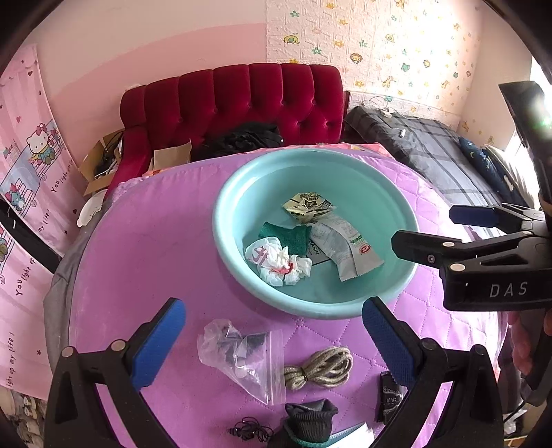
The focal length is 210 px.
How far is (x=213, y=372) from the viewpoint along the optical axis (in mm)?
224

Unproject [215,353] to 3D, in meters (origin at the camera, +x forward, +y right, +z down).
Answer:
(0.186, -0.057, 0.115)

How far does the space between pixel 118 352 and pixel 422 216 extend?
48.9cm

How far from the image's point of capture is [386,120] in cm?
107.0

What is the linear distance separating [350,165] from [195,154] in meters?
0.86

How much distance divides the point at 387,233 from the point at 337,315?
17.5 cm

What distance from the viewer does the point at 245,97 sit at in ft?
2.97

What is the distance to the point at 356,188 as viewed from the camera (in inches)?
12.92

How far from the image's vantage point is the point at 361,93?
3.566 feet

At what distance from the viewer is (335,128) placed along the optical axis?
1.11m

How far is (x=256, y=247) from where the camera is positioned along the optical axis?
0.916ft

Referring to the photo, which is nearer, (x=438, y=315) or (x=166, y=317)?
(x=166, y=317)

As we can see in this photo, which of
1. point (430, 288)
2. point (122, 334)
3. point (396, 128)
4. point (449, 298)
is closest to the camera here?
point (449, 298)

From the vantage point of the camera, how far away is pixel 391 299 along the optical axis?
185mm

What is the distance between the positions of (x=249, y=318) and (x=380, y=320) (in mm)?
210

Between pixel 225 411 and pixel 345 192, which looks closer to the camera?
pixel 225 411

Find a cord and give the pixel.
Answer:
[319, 367]

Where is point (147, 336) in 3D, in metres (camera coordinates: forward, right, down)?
(0.073, -0.054, 0.042)
